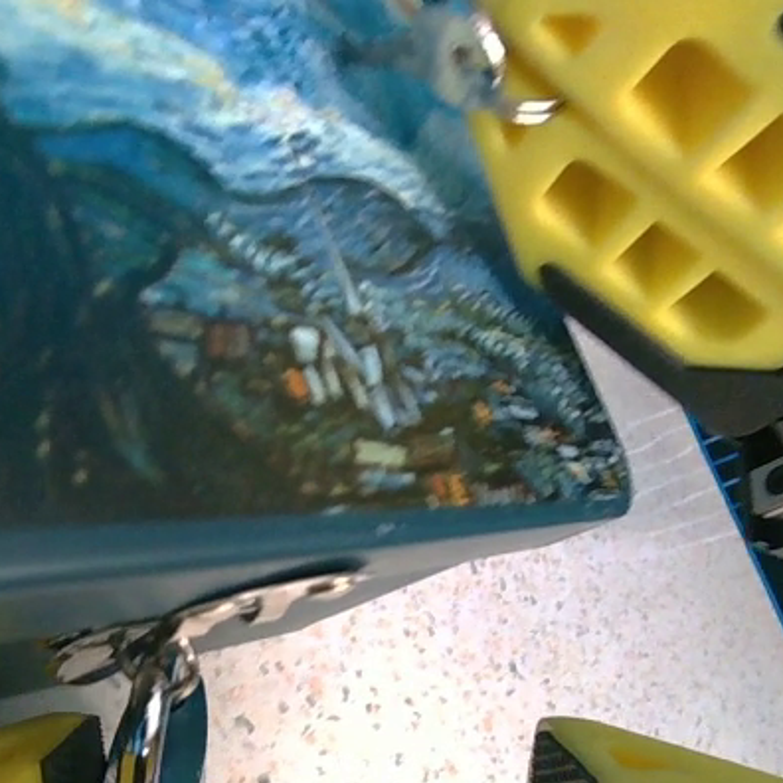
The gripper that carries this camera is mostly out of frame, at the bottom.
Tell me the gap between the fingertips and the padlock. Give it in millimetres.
19 millimetres

